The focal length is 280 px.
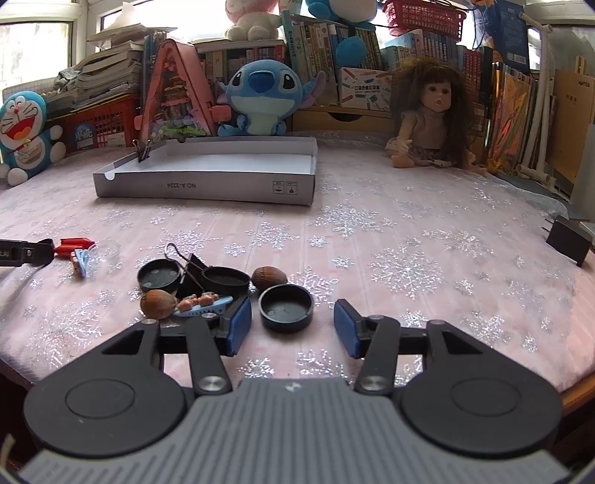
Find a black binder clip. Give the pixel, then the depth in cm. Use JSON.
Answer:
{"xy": [190, 268], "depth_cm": 18.1}

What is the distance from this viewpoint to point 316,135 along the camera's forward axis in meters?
0.570

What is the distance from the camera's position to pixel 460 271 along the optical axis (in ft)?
0.668

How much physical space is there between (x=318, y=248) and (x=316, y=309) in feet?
0.230

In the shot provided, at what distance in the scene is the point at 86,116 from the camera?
0.528 metres

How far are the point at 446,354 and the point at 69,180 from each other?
1.926 ft

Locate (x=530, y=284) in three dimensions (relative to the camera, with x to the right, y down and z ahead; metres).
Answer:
(0.217, 0.043, 0.183)

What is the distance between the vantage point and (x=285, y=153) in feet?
1.602

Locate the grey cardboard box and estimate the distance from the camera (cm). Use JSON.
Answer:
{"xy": [208, 178], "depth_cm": 29.0}

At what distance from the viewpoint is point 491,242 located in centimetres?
24.5

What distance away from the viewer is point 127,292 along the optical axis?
0.560ft

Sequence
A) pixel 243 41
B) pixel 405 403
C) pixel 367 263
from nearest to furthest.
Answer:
pixel 405 403, pixel 367 263, pixel 243 41

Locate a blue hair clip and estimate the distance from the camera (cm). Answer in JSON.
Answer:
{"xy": [203, 302], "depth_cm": 15.8}

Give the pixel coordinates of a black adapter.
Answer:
(569,242)

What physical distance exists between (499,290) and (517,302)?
0.020 m

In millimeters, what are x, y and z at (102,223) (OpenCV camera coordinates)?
(-213, -15, 255)

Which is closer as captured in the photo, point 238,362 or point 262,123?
point 238,362

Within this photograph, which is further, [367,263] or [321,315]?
[367,263]

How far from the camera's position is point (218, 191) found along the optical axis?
0.974ft

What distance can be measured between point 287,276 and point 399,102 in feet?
1.520

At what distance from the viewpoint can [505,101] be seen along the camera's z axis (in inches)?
18.49
